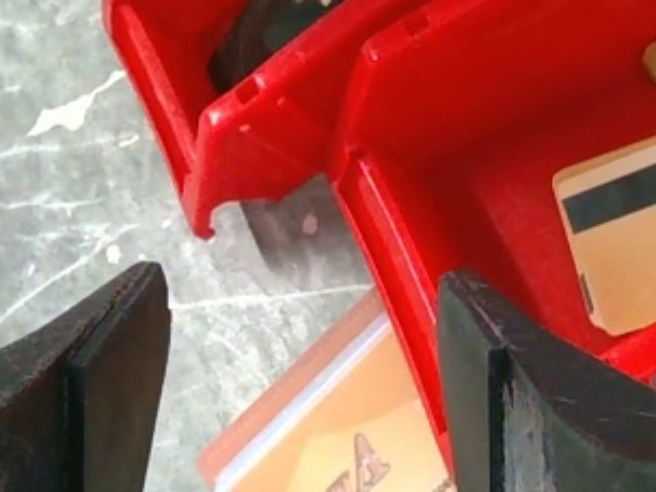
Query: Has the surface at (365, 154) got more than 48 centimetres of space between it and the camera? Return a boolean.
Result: False
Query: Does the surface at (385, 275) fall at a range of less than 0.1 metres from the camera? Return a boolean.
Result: False
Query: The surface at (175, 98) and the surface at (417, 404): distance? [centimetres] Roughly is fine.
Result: 14 centimetres.
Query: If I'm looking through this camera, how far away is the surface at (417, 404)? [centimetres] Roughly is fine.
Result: 28 centimetres.
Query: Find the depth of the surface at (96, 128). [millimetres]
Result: 396 millimetres.
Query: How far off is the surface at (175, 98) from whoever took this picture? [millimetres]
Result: 322 millimetres.
